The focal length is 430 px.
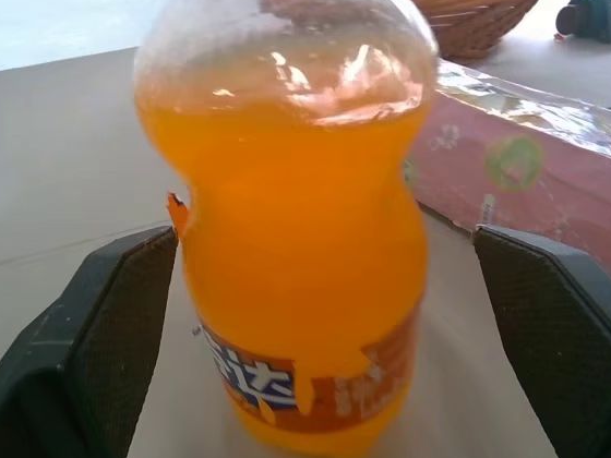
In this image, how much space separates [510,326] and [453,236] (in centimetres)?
11.6

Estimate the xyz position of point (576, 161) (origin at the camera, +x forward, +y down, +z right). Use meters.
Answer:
(0.158, -0.025, 0.099)

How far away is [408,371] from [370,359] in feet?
0.09

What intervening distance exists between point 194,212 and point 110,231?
0.15 m

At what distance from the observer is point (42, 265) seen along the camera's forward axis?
0.640ft

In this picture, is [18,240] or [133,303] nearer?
[133,303]

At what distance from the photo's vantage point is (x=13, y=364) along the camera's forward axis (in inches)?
2.19

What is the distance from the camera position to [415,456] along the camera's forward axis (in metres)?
0.12

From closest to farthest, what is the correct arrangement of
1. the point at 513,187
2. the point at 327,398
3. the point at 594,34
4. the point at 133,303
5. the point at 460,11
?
the point at 133,303
the point at 327,398
the point at 513,187
the point at 460,11
the point at 594,34

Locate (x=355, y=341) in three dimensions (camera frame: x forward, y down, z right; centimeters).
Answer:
(9.1, 2.4, 1.0)

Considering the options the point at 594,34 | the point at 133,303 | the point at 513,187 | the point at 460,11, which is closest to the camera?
the point at 133,303

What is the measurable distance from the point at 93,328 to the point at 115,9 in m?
0.61

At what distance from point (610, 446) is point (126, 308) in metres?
0.08

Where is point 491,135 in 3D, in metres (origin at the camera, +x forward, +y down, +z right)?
(0.183, -0.040, 0.079)

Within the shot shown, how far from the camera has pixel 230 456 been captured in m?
0.12

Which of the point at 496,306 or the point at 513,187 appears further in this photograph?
the point at 513,187

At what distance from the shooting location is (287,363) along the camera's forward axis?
91 millimetres

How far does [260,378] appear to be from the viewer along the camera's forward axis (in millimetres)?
96

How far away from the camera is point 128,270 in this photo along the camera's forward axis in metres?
0.07

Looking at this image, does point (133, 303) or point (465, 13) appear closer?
point (133, 303)

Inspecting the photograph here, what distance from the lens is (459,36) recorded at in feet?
1.01

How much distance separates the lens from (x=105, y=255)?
7.6cm

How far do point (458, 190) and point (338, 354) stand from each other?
135 mm
